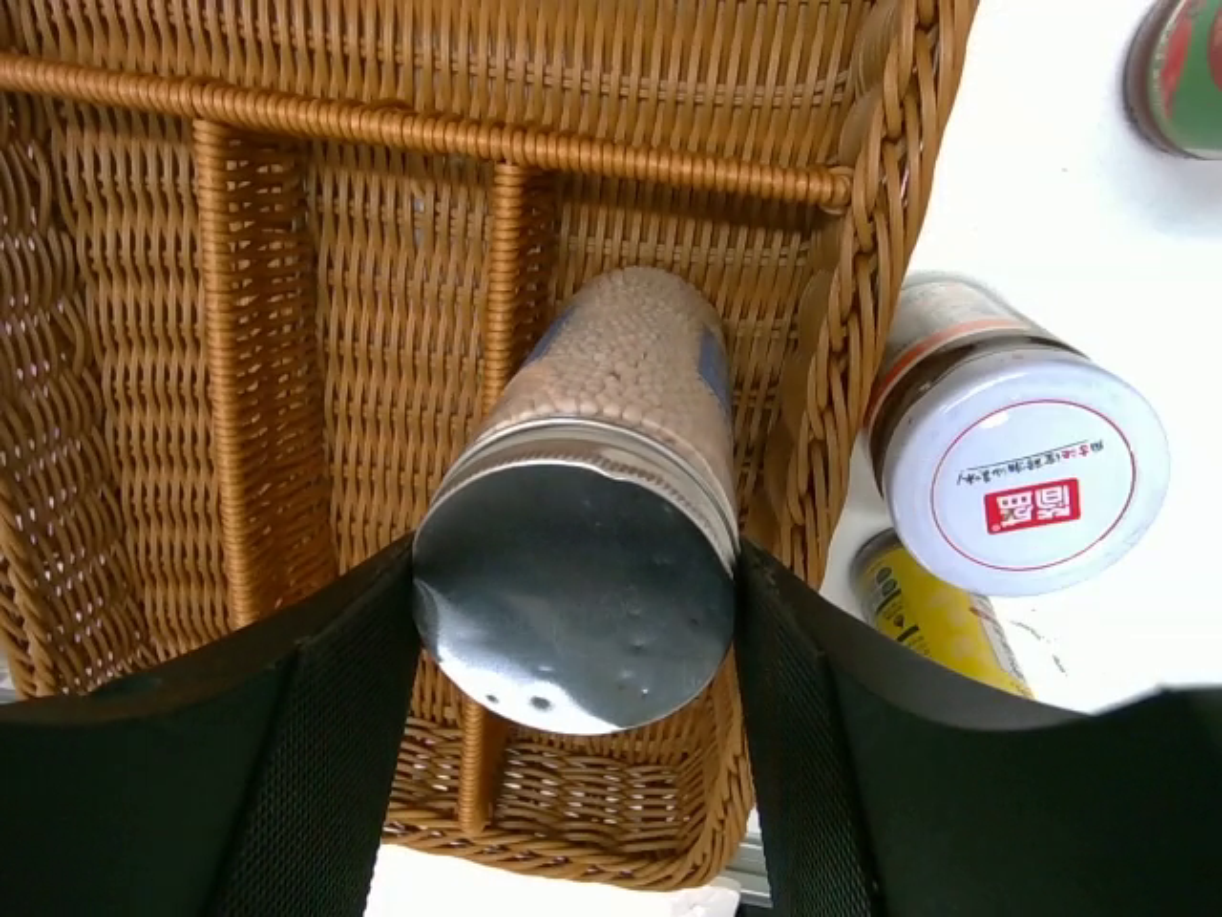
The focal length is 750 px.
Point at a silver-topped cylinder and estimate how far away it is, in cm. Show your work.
Location: (573, 593)
Edges: (432, 502), (734, 502)
Size in the image = 734 - 432 = 302 px
True size: about 5.0 cm
Depth = focal length * true size / size in the image = 750 * 5.0 / 302 = 12.4 cm
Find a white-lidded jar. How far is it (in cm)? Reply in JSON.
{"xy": [1022, 469], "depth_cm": 17.1}
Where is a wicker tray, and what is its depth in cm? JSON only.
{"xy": [287, 287], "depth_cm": 24.8}
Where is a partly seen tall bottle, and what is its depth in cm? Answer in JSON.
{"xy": [1180, 67], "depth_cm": 18.8}
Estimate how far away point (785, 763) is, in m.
0.098
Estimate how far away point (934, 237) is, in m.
0.240
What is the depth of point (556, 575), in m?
0.119
